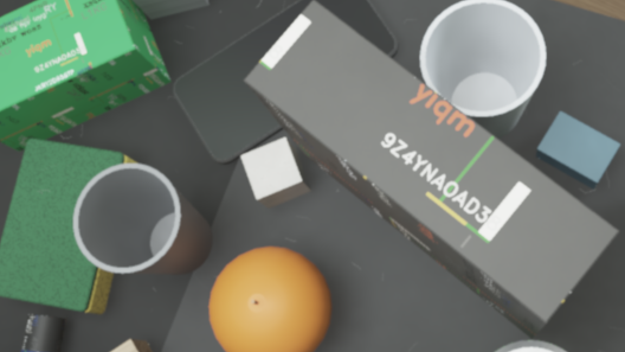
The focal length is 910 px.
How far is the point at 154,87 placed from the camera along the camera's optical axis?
2.284 feet

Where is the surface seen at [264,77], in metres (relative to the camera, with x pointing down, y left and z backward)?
(-0.053, 0.026, -0.499)

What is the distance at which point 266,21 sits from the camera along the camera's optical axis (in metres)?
0.685

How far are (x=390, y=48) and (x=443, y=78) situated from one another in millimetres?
64

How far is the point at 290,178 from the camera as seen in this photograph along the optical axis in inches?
24.72

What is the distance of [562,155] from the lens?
1.988 feet

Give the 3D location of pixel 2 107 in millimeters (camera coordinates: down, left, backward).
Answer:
(-47, 210, -640)

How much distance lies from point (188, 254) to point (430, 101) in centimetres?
21.6

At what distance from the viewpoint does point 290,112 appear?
492 millimetres

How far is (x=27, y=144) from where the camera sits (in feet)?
2.209

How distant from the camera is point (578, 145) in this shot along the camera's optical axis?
0.605 m

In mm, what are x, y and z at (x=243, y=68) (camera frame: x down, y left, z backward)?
(-80, 51, -680)

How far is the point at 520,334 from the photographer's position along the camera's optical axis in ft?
1.993

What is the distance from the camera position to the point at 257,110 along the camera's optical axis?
0.671 metres
